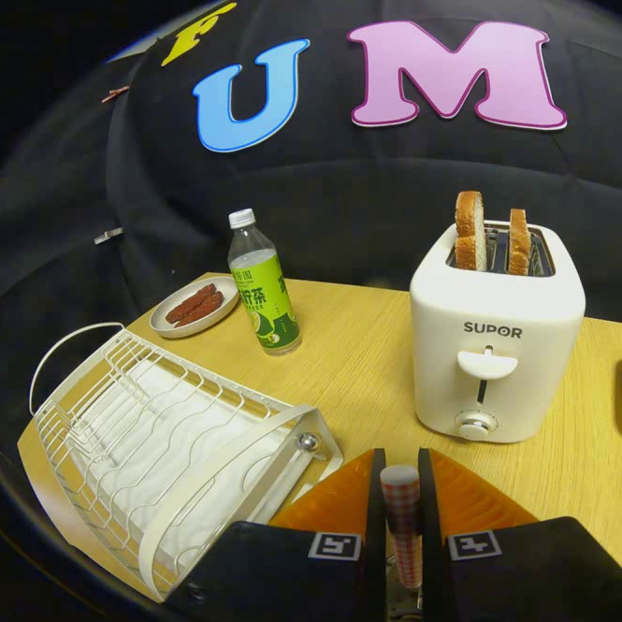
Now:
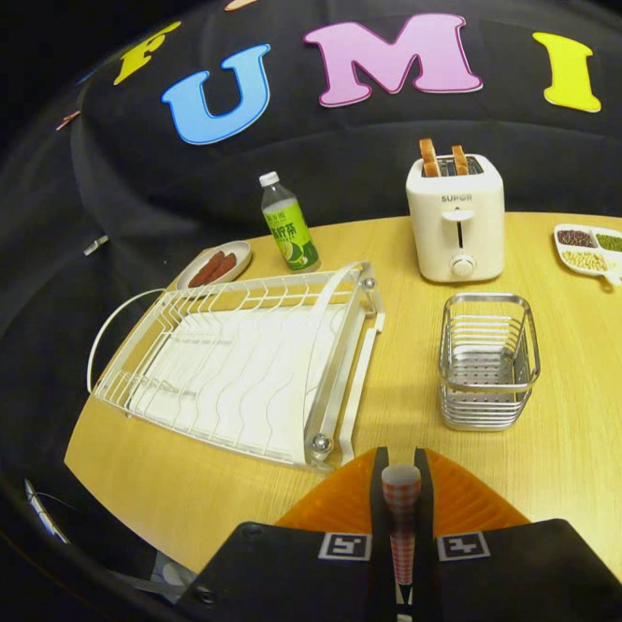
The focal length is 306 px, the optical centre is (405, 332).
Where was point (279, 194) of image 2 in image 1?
[252, 241]
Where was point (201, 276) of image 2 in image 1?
[181, 310]
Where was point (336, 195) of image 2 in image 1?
[350, 247]
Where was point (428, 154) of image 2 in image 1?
[468, 221]
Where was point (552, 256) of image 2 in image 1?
[611, 406]
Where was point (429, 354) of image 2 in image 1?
hidden
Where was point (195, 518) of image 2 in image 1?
out of view
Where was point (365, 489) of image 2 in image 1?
on the gripper
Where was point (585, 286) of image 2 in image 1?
out of view
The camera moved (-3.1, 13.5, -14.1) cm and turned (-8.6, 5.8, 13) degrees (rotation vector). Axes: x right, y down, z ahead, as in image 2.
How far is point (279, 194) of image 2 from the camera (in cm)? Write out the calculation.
Match in image 1: (252, 241)
Lens distortion: too large to triangulate
Estimated depth ≈ 39.5 cm
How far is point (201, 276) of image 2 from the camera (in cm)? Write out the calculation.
Match in image 1: (181, 310)
Lens distortion: too large to triangulate
Estimated depth ≈ 55.2 cm
